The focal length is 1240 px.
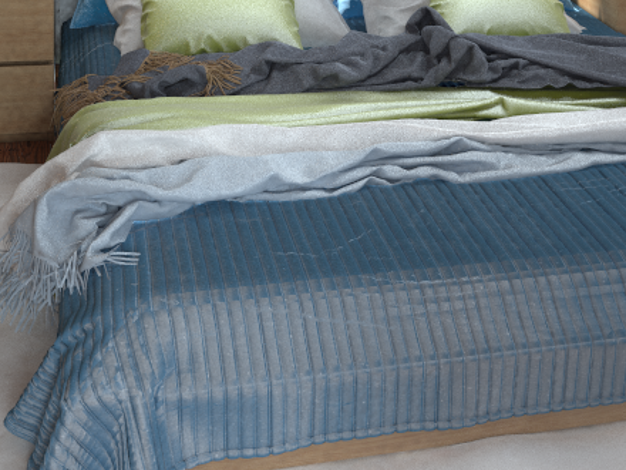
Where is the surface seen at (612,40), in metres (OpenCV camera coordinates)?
(0.88, -0.55, 3.58)

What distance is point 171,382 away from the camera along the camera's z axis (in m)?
2.38

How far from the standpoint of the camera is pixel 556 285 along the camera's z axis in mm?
2578

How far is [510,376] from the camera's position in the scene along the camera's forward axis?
2504 mm

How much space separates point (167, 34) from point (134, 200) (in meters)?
1.07

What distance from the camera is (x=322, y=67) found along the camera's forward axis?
10.9 ft

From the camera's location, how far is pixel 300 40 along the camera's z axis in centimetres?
391

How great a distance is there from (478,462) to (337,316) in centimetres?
38

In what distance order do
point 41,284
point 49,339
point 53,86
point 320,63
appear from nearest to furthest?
point 41,284 < point 49,339 < point 320,63 < point 53,86

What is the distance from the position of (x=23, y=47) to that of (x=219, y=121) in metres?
1.06

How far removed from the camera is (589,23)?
14.0ft

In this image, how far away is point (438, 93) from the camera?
333 cm

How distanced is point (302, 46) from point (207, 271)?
4.48 feet

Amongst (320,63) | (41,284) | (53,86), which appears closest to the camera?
(41,284)

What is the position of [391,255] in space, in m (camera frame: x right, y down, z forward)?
(0.16, 0.04, 2.64)

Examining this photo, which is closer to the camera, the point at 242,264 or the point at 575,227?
the point at 242,264

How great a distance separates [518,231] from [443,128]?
398 mm

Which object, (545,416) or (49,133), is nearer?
(545,416)

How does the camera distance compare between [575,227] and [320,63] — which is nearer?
[575,227]

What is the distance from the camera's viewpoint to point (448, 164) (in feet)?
9.88

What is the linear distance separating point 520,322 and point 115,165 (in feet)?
3.19

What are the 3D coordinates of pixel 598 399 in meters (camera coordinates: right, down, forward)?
(0.57, 0.32, 2.57)

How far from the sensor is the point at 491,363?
248cm
